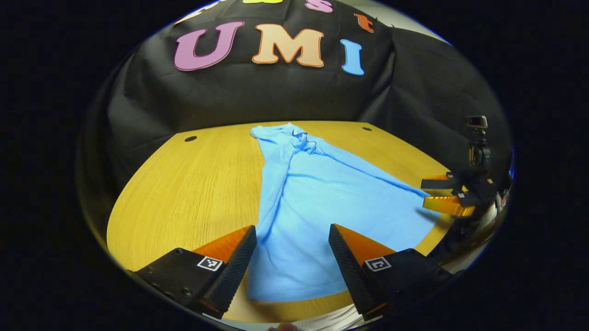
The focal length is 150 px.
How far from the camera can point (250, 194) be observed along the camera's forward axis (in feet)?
0.819

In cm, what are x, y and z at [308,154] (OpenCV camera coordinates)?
(3.6, -4.4, 37.4)

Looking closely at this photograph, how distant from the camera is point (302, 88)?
0.591 meters

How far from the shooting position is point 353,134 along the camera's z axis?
0.558 m

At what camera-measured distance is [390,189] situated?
25.9cm

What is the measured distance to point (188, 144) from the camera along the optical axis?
0.435m

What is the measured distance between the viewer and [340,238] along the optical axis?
113 mm

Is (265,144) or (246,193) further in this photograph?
(265,144)

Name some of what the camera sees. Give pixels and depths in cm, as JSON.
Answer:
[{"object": "shirt", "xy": [317, 202], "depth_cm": 23.2}]

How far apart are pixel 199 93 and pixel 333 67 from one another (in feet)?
2.106

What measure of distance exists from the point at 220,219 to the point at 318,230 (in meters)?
0.148

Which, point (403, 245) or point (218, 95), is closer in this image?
point (403, 245)

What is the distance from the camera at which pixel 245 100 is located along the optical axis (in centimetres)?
55.4

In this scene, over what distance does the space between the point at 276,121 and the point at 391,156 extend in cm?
52.6

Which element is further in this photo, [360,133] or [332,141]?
[360,133]

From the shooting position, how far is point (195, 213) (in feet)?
0.638

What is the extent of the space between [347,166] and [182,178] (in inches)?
15.41

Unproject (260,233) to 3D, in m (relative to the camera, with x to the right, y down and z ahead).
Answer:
(-0.045, 0.095, 0.173)
